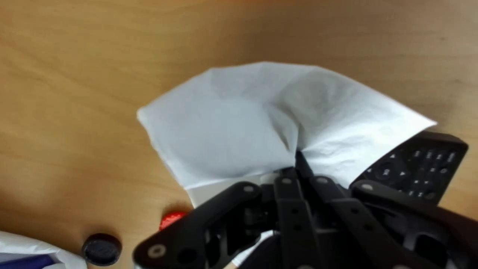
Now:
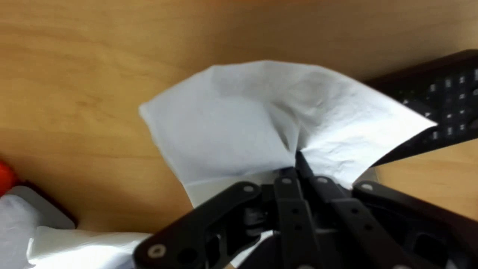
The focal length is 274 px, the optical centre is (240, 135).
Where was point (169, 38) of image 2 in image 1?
[68, 52]
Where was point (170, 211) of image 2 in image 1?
[45, 214]
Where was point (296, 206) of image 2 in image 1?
on the gripper
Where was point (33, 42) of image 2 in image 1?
out of view
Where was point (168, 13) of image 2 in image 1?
[70, 29]
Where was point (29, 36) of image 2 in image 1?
out of view
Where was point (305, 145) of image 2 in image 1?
moved
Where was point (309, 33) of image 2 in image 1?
hidden
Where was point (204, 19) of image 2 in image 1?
[106, 45]
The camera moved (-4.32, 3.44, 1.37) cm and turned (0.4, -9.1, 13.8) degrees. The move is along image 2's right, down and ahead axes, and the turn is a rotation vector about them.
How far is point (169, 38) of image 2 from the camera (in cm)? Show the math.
In image 1: (68, 52)
Lens distortion: small
Without the rotation = (68, 52) rotated by (-0.4, 9.1, -13.8) degrees = (111, 96)
Disparity in x = 111 − 169 = -58 px
Pixels from centre = 111 − 240 = -129 px
Depth = (focal length × move right − pixels from centre × move ahead) ÷ disparity = (274 × (-4.32) − (-129) × 1.37) ÷ (-58) = (-1183.68 − (-176.73)) ÷ (-58) = -1006.95 ÷ (-58) = 17.4 cm
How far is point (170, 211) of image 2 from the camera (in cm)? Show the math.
In image 1: (45, 214)
Lens distortion: small
Without the rotation = (45, 214) rotated by (-0.4, 9.1, -13.8) degrees = (125, 245)
Disparity in x = 125 − 170 = -45 px
Pixels from centre = 125 − 240 = -115 px
Depth = (focal length × move right − pixels from centre × move ahead) ÷ disparity = (274 × (-4.32) − (-115) × 1.37) ÷ (-45) = (-1183.68 − (-157.55)) ÷ (-45) = -1026.13 ÷ (-45) = 22.8 cm
